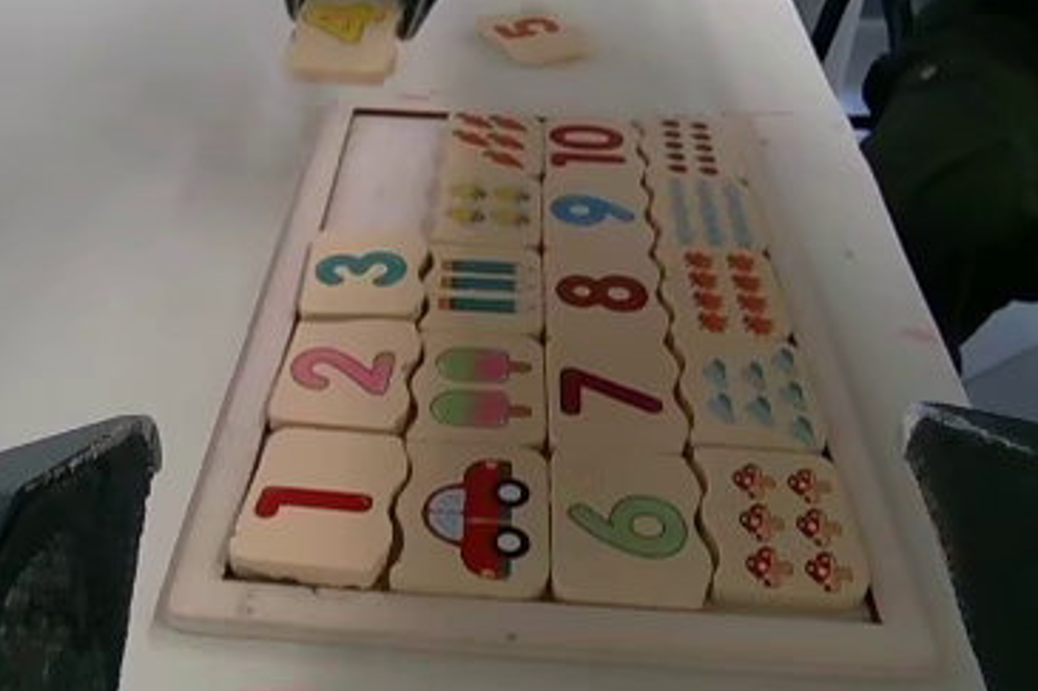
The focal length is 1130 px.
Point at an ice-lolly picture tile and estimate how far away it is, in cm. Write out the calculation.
Location: (345, 376)
Edge pixels: (282, 369), (407, 377)
Size in the image = √((407 - 282)² + (377 - 369)²) = 125 px
Real size ≈ 2.7 cm
Distance = focal length × real size / size in the image = 1130 × 2.7 / 125 = 24.4 cm
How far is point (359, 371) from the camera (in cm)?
24.0
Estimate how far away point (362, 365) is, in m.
0.24
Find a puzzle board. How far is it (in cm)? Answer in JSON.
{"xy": [533, 416], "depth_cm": 22.9}
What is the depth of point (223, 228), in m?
0.29
